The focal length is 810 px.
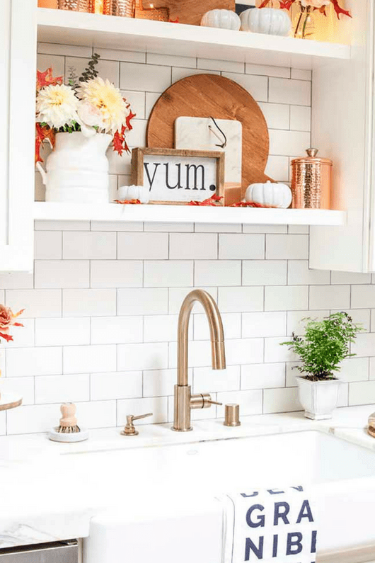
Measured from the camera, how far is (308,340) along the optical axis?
2566 millimetres

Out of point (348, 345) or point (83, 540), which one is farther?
point (348, 345)

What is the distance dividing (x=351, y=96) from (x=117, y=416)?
3.97 feet

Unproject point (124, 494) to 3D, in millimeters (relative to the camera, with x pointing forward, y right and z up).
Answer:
(1867, -146, -492)

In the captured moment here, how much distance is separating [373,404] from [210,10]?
4.68ft

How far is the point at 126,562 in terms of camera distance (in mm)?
1697

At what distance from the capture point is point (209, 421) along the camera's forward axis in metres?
2.55

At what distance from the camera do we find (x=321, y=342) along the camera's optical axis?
2555 mm

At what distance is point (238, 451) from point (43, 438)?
57cm

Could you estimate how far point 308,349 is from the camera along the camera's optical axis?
2578 millimetres

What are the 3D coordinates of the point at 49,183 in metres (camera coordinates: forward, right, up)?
(2.18, -0.37, 0.26)

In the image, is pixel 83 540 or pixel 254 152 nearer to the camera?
pixel 83 540

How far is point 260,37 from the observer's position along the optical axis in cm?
234

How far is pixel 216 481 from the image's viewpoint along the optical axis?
2.30 metres

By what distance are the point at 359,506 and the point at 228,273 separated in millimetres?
928

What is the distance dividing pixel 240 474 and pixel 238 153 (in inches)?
38.7

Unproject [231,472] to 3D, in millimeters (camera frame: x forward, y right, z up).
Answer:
(2343, 127, -556)

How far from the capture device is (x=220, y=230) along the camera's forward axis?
8.42 feet

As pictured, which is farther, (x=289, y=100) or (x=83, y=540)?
(x=289, y=100)

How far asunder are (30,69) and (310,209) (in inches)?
37.6

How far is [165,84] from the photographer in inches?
97.1
